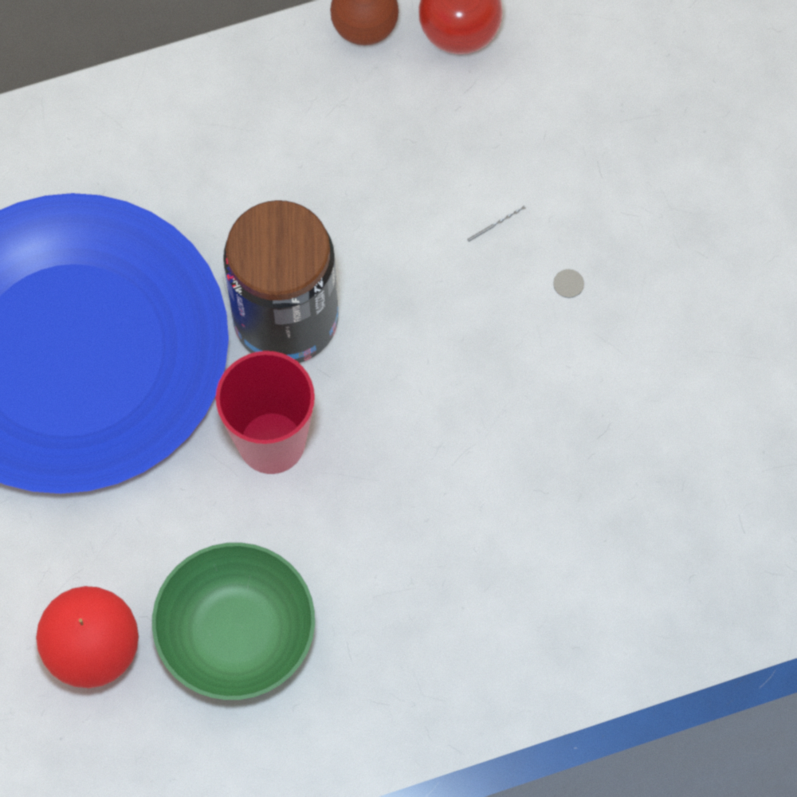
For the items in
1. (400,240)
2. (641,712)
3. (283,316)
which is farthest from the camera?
(400,240)

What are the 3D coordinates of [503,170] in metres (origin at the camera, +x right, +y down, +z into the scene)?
(0.086, -0.186, 2.170)

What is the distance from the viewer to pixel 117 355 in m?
2.109

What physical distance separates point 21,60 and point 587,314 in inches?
36.29

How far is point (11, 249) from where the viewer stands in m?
2.134

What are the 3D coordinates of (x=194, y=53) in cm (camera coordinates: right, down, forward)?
(-16.9, -28.7, 220.9)

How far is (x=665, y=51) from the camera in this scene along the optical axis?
2208 mm

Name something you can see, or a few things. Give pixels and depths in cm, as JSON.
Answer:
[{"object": "cup", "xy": [267, 409], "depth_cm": 208.4}, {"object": "coin", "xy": [568, 283], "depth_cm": 213.2}]

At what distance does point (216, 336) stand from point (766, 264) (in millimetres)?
446

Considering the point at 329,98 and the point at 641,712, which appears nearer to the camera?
the point at 641,712

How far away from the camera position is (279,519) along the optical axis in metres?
2.065

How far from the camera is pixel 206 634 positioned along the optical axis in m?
2.028

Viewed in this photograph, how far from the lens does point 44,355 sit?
6.920 feet

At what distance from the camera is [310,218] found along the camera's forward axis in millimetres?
1999

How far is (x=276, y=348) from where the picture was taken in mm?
2072

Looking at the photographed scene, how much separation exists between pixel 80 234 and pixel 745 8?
58.6 centimetres

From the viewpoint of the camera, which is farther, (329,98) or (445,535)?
(329,98)
